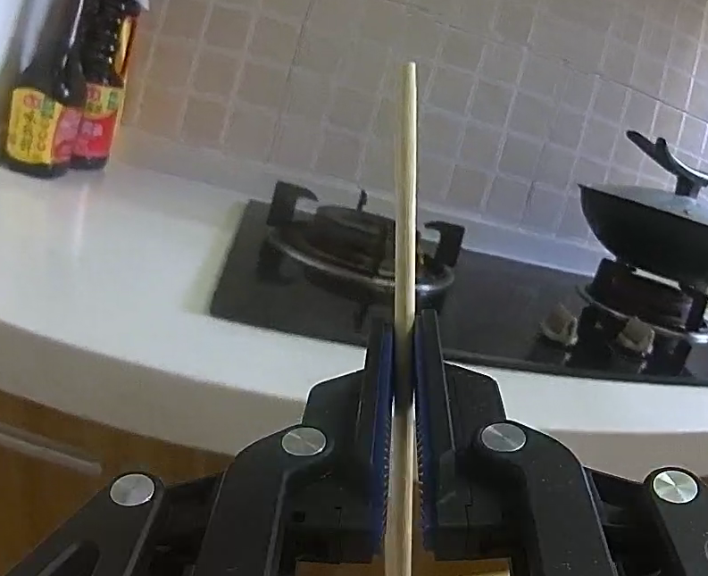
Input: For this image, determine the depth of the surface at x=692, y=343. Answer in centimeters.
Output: 60.7
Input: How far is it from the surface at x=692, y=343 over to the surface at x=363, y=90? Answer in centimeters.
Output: 61.6
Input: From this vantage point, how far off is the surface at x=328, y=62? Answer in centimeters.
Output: 80.9
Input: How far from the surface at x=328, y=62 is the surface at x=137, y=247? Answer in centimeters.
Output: 49.2
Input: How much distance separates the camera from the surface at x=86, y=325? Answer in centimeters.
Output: 31.6
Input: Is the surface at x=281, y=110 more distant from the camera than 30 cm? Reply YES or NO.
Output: YES
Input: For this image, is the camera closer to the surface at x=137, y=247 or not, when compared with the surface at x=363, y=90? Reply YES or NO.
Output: YES
